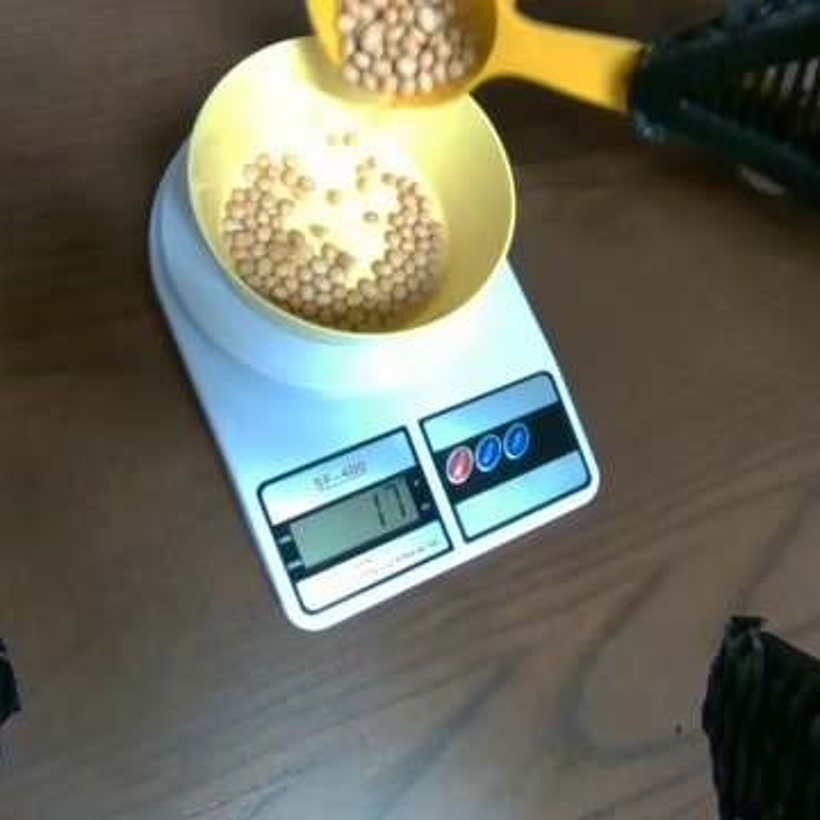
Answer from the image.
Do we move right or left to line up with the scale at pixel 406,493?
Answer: Right.
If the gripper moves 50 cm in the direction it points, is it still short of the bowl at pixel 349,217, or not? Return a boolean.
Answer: False
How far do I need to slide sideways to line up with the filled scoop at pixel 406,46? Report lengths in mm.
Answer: 14 mm right.
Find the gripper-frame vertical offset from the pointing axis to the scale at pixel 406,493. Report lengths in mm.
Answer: Go 92 mm down.
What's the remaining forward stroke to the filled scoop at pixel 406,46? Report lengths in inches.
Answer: Looks like 7.8 in.
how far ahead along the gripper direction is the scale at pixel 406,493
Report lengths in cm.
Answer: Looks like 18.8 cm.
